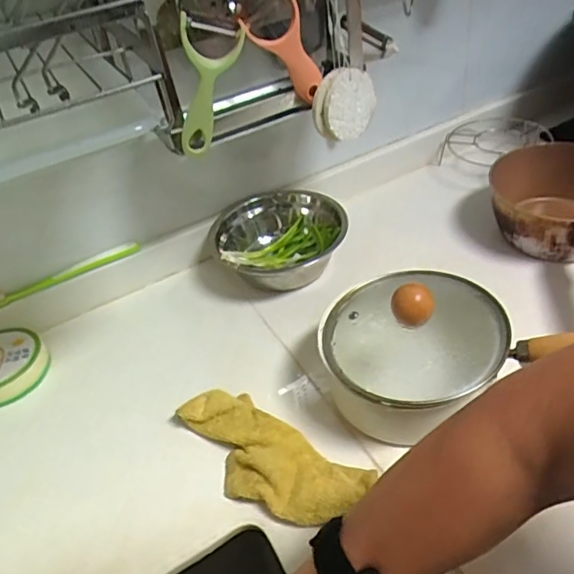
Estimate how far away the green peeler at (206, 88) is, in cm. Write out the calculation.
Edges: (184, 11), (184, 153)
Real span ≈ 13.7 cm
Span in the image = 153 - 11 = 142 px
Focal length ≈ 530 px
Distance from the camera = focal length * real span / span in the image = 530 * 13.7 / 142 = 51.1 cm
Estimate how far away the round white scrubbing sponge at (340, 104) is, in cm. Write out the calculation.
Edges: (344, 67), (344, 141)
Real span ≈ 8.2 cm
Span in the image = 141 - 67 = 74 px
Distance from the camera = focal length * real span / span in the image = 530 * 8.2 / 74 = 58.7 cm
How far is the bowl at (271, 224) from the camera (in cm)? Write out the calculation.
Edges: (209, 237), (345, 236)
Real span ≈ 17.7 cm
Span in the image = sqrt((345 - 209)^2 + (237 - 236)^2) = 136 px
Distance from the camera = focal length * real span / span in the image = 530 * 17.7 / 136 = 69.0 cm
